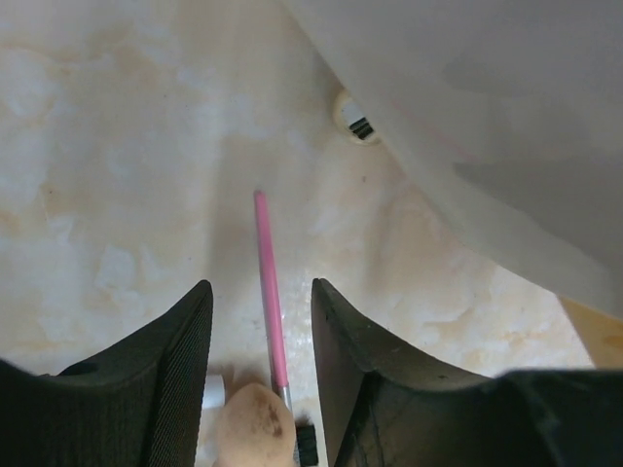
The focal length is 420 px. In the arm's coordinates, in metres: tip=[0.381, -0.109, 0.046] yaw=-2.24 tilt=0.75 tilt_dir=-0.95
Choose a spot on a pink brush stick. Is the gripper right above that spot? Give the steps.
Pink brush stick: pixel (267, 283)
Where the gripper would land: (244, 270)
Error right in the picture ~ 0.009 m
Error up in the picture ~ -0.007 m
Picture right, in the arm's axes = (cos(yaw), sin(yaw)) = (cos(-2.24), sin(-2.24)) = (-0.620, -0.784)
Picture up, in the arm's axes = (-sin(yaw), cos(yaw)) = (0.784, -0.620)
Move = error right * picture right + error up * picture up = 0.009 * (-0.620, -0.784) + (-0.007) * (0.784, -0.620) = (-0.011, -0.003) m
New position = tip + move = (0.381, -0.109) + (-0.011, -0.003) = (0.370, -0.112) m
Distance to move = sqrt((-0.011)**2 + (-0.003)**2) = 0.011 m
Lined up (within 0.02 m)? 0.011 < 0.02, so yes
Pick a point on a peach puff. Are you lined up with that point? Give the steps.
Peach puff: pixel (256, 429)
Where the gripper would land: (244, 270)
Error right in the picture ~ -0.001 m
Error up in the picture ~ -0.058 m
Picture right, in the arm's axes = (cos(yaw), sin(yaw)) = (cos(-2.24), sin(-2.24)) = (-0.620, -0.784)
Picture up, in the arm's axes = (-sin(yaw), cos(yaw)) = (0.784, -0.620)
Move = error right * picture right + error up * picture up = -0.001 * (-0.620, -0.784) + (-0.058) * (0.784, -0.620) = (-0.045, 0.037) m
New position = tip + move = (0.381, -0.109) + (-0.045, 0.037) = (0.336, -0.072) m
Distance to move = sqrt((-0.045)**2 + 0.037**2) = 0.058 m
Lined up (within 0.02 m)? 0.058 >= 0.02, so no
